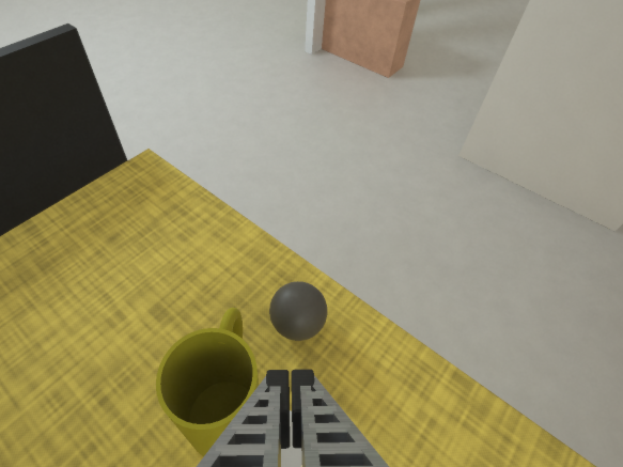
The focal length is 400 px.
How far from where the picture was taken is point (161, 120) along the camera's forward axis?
67.43 inches

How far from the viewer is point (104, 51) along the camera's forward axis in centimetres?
203.2

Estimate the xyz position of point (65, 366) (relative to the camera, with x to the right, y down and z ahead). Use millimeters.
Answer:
(-231, 124, 365)

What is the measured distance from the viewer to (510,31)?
7.870ft

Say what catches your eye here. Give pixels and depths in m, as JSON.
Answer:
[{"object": "mug", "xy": [207, 380], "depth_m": 0.349}, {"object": "ball", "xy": [298, 311], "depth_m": 0.360}]

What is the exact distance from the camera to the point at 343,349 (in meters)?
0.396

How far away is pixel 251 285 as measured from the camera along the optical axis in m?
0.432

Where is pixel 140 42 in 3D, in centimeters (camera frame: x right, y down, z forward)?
(-93.0, -103.6, 211.1)

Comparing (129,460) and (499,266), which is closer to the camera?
(129,460)

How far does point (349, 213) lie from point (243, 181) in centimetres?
42.2

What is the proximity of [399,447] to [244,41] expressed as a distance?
7.387ft

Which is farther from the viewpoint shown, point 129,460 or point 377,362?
point 377,362

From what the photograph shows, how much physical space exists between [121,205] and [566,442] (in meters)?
1.159

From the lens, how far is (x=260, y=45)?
84.83 inches

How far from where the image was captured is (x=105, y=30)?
7.122ft

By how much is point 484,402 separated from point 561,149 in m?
1.319

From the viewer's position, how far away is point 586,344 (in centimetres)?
120.3

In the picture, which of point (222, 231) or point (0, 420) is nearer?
point (0, 420)
